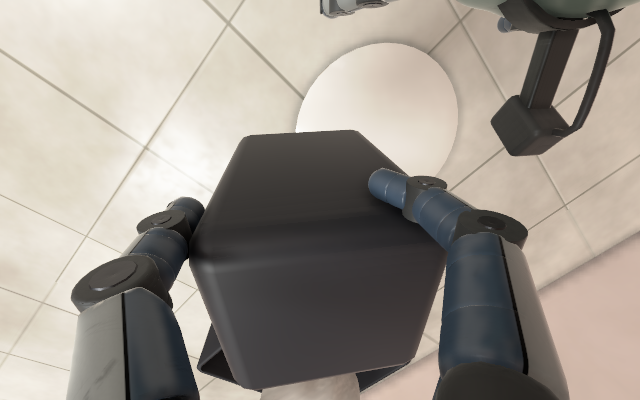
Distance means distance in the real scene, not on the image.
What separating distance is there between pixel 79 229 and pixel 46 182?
0.125 metres

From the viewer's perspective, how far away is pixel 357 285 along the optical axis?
11.6 centimetres

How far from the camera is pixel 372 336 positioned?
140mm

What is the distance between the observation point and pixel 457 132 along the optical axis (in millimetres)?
551

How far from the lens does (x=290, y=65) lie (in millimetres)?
459

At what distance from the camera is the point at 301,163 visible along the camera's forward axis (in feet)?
0.544

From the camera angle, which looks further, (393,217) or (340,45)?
(340,45)

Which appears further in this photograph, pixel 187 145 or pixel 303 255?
pixel 187 145

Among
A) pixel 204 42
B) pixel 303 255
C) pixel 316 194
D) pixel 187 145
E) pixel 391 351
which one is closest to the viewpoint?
pixel 303 255

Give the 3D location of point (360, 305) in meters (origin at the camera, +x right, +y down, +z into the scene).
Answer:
(0.021, 0.054, 0.124)

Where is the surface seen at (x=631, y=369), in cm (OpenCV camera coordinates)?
(80.2, 43.7, 61.9)

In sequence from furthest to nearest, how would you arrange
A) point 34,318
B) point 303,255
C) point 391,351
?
point 34,318
point 391,351
point 303,255

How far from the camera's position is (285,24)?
42.9 centimetres

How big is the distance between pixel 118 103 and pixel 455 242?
0.614 m

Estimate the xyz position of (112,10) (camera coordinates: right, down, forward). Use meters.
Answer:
(-0.345, -0.315, 0.399)

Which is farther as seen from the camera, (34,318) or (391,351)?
(34,318)

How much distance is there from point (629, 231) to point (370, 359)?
43.74 inches

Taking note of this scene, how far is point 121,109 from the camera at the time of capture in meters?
0.469

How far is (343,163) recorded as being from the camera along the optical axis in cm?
16.5

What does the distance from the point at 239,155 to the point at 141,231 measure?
0.101 meters

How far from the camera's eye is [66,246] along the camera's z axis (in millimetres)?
600

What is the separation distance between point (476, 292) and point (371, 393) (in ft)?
4.346

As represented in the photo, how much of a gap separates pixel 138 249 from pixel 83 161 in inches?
24.29
